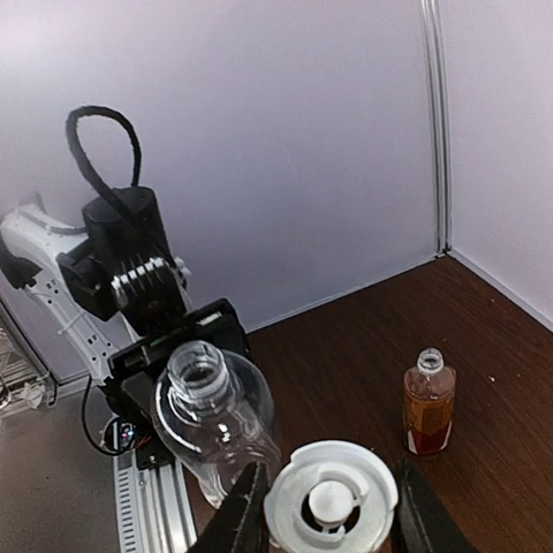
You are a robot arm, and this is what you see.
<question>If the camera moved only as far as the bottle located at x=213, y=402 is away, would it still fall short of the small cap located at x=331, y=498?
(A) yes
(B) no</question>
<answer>B</answer>
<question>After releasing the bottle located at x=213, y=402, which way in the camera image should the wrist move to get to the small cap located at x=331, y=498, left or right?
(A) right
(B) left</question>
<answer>A</answer>
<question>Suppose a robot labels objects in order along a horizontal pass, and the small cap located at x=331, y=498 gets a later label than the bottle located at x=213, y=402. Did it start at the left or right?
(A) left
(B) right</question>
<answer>A</answer>
